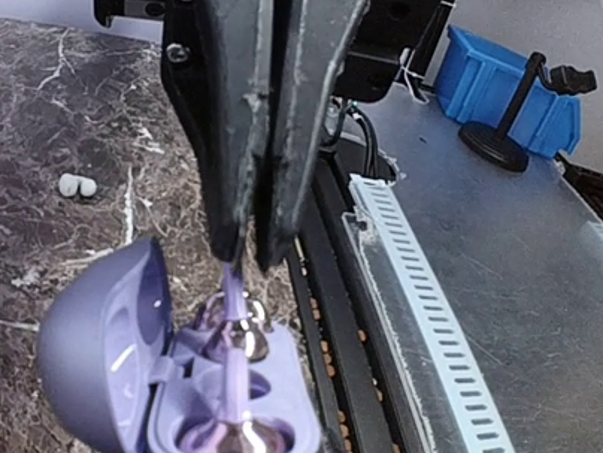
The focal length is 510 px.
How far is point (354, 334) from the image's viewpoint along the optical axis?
1.088ft

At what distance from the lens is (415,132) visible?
649 mm

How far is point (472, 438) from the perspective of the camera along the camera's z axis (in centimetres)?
28.7

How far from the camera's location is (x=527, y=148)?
2.476 ft

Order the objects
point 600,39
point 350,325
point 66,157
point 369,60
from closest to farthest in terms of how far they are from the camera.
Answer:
point 369,60 → point 350,325 → point 66,157 → point 600,39

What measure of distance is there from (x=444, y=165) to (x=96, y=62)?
42.4 centimetres

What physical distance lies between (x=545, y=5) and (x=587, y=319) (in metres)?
0.79

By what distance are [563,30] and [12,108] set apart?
1.09 meters

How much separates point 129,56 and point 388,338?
44.8 centimetres

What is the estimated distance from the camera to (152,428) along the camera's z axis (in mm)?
73

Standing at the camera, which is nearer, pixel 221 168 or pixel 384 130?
pixel 221 168

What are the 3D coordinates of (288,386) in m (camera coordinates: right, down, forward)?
(-0.002, 0.028, 0.088)

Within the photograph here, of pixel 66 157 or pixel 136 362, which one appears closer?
pixel 136 362

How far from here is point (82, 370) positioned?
0.212ft

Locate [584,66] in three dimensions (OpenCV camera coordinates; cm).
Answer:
(69.3, -35.9, 107.0)

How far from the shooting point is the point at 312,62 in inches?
3.54

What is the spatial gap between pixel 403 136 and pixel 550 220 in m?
0.21

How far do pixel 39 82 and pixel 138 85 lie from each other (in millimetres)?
106

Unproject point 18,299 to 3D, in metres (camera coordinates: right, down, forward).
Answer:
(-0.157, 0.044, 0.255)

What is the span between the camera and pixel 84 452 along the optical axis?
0.674 feet

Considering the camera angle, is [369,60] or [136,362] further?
[369,60]

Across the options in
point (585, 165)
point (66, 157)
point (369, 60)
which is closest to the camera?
point (369, 60)

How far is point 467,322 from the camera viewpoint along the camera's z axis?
37.5 centimetres
